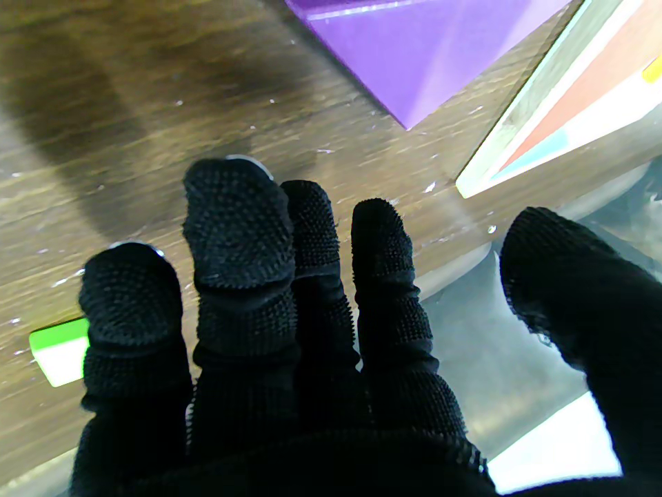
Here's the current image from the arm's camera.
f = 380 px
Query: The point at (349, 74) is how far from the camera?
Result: 10.3 cm
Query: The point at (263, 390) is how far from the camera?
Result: 7.0 cm
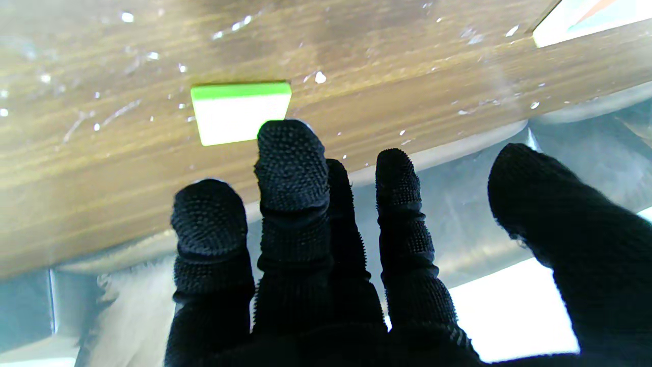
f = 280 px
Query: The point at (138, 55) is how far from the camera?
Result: 11.0 cm
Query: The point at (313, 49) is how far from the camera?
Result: 14.0 cm
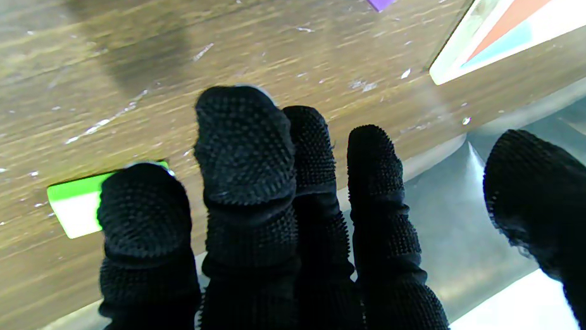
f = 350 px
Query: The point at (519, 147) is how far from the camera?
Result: 7.6 cm
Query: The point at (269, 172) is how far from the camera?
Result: 6.6 cm
